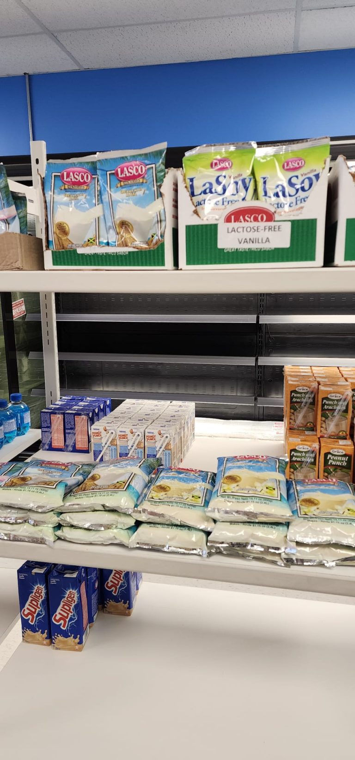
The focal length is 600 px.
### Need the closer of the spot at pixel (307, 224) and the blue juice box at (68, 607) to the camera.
The spot at pixel (307, 224)

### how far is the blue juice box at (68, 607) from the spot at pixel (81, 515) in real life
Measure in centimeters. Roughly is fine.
Around 25 centimeters

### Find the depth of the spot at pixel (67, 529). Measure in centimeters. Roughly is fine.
Around 84 centimeters

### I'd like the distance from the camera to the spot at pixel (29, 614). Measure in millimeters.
Around 1034 millimeters

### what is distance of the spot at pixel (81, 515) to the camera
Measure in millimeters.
Around 850 millimeters

